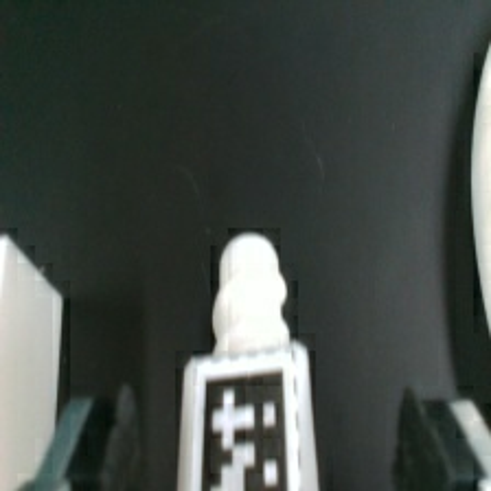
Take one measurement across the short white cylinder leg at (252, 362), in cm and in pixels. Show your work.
Actual size ≈ 2.9 cm
Edges: (189, 362), (305, 362)
Apparent size = 305 − 189 = 116 px
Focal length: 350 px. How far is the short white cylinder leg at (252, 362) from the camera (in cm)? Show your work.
Depth = focal length × actual size ÷ apparent size = 350 × 2.9 ÷ 116 = 8.8 cm
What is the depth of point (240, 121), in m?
0.150
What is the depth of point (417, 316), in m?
0.117
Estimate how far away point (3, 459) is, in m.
0.106
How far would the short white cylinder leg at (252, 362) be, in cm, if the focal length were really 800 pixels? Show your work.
Depth = focal length × actual size ÷ apparent size = 800 × 2.9 ÷ 116 = 20.0 cm
